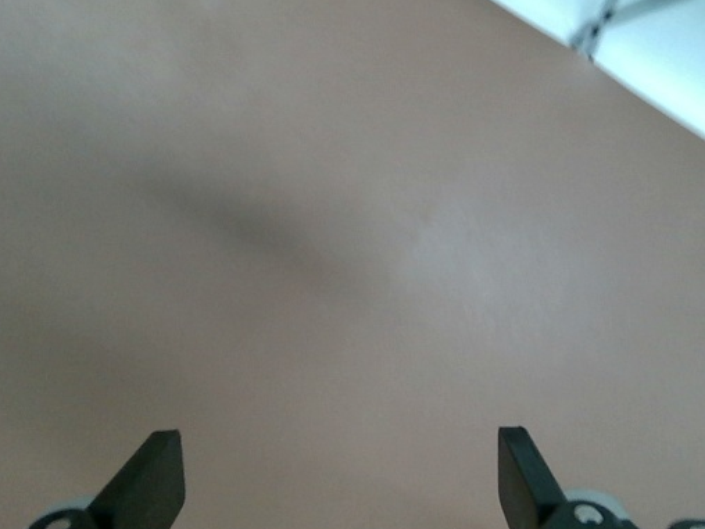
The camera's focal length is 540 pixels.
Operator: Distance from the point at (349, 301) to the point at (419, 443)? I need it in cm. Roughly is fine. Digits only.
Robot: 15
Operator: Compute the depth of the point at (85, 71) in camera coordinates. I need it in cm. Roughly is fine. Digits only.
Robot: 51
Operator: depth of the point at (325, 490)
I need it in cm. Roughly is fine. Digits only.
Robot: 53
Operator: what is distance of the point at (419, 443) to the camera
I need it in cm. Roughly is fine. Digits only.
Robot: 52
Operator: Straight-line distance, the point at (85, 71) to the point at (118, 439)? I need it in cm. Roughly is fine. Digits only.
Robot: 35
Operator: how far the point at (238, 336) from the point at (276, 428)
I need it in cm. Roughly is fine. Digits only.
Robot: 10
